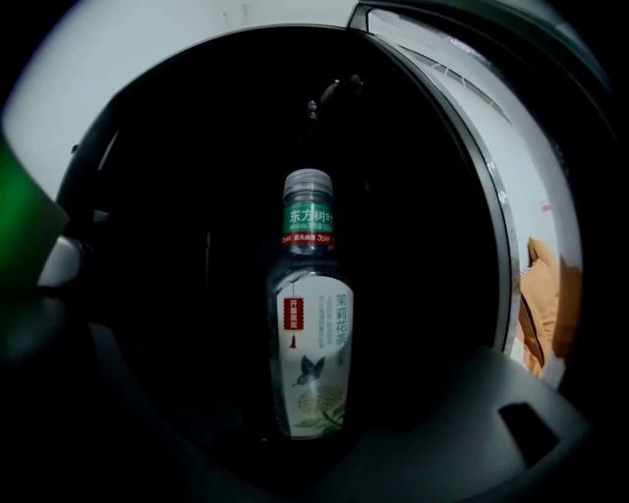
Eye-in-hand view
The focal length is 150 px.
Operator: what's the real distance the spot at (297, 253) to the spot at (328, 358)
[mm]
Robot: 66 mm
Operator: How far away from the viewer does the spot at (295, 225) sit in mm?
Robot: 98 mm
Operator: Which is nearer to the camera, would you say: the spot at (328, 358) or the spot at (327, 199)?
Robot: the spot at (328, 358)
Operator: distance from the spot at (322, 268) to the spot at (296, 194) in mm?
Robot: 56 mm
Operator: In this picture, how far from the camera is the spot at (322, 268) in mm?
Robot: 94 mm
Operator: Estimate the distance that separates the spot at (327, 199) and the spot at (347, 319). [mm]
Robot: 81 mm
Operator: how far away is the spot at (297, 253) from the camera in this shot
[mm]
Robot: 92 mm
